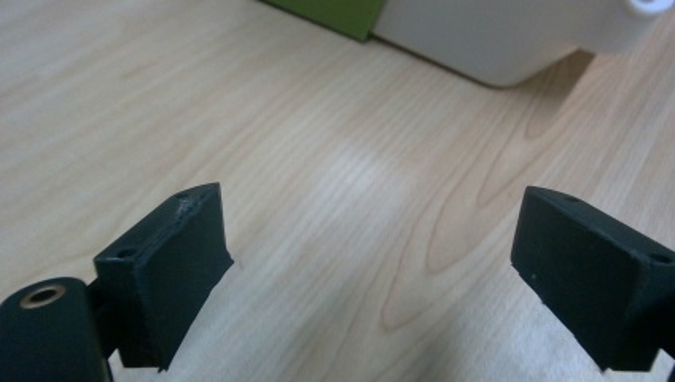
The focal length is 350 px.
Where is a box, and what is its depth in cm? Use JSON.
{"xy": [494, 37], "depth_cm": 17.0}
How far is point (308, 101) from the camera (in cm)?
19.7
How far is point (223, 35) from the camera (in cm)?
24.4
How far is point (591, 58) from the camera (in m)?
0.200
